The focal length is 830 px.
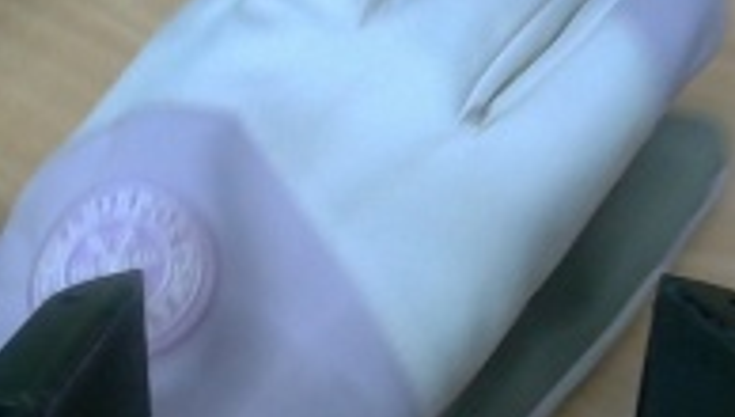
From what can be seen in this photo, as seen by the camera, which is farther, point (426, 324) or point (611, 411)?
point (611, 411)

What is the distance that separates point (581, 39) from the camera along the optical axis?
0.151m

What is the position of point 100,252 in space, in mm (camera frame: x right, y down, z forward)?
(-41, 7, 125)

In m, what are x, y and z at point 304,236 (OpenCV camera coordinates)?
(-0.010, 0.005, 0.130)

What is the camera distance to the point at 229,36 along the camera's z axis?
0.508 feet

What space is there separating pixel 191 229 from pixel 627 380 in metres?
0.102

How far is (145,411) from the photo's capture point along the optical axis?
0.108m

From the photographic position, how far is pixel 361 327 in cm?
12.1

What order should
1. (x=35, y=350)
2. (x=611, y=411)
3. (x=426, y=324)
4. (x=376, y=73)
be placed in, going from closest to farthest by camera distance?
(x=35, y=350) < (x=426, y=324) < (x=376, y=73) < (x=611, y=411)

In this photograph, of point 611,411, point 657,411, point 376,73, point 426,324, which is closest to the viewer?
point 657,411

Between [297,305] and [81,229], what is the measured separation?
3.7 cm

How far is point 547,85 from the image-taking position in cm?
14.4

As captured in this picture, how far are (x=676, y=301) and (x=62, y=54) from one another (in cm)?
25.2

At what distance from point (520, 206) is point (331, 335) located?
1.40 inches

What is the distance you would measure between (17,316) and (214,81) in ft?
0.175

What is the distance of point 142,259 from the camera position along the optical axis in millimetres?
124

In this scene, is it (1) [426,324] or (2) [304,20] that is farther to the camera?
(2) [304,20]

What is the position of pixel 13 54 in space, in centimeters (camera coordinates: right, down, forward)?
(-12.9, -5.6, 29.8)

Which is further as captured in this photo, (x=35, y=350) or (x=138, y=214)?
(x=138, y=214)

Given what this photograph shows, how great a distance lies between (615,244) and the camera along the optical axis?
0.188 meters

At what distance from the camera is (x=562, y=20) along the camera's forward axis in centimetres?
15.7

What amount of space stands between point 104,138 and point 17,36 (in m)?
0.185

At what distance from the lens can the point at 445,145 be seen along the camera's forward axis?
0.136 metres
